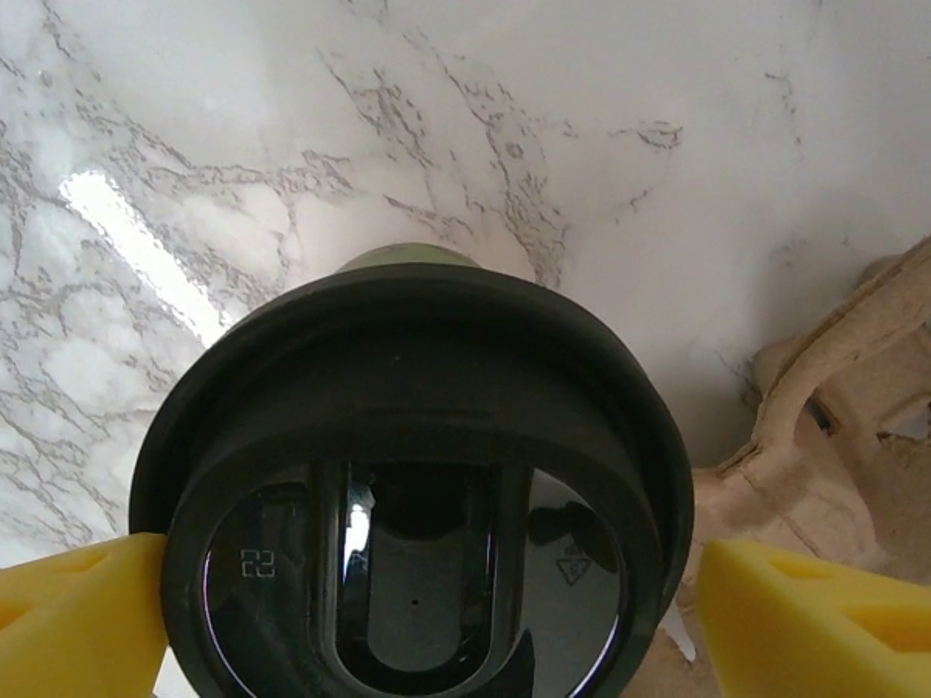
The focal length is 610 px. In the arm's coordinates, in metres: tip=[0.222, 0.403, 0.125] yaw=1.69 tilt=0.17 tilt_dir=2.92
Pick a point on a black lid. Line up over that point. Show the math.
Black lid: pixel (411, 481)
Where the gripper would land: (438, 566)
Offset right in the image ≈ -0.004 m
Offset up in the image ≈ 0.021 m
Image right, in the arm's axes = (cos(yaw), sin(yaw)) = (cos(1.69), sin(1.69)) = (-0.119, 0.993)
Image up, in the arm's axes = (-sin(yaw), cos(yaw)) = (-0.993, -0.119)
Move = offset right * image right + offset up * image up = -0.004 * (-0.119, 0.993) + 0.021 * (-0.993, -0.119) = (-0.020, -0.006) m
Goal = tip + move = (0.222, 0.403) + (-0.020, -0.006) = (0.202, 0.397) m
Length of the move = sqrt((-0.020)^2 + (-0.006)^2) = 0.021 m
Lined up before the move (within 0.02 m)? 0.021 >= 0.02, so no
